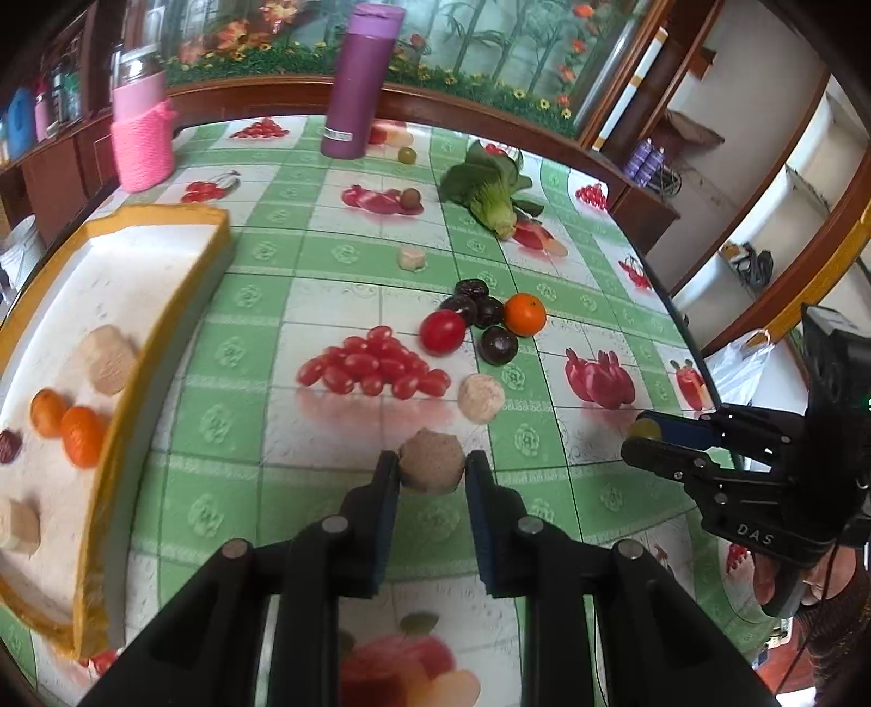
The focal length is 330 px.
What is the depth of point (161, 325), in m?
0.129
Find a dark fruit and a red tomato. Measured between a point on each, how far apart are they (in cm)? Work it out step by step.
Dark fruit: pixel (497, 347), depth ≈ 22.3 cm
Red tomato: pixel (442, 330), depth ≈ 20.3 cm
Offset in the image plane ≈ 3.9 cm
Depth offset = 22.3 - 20.3 = 2.0 cm
Straight-line distance = sqrt(offset in the image plane^2 + depth offset^2) = sqrt(3.9^2 + 2.0^2) = 4.4 cm
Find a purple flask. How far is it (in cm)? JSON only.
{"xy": [352, 128], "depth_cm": 31.8}
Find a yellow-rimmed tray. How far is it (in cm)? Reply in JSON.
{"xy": [167, 271], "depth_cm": 19.2}
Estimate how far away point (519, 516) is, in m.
0.080
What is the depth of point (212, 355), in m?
0.176
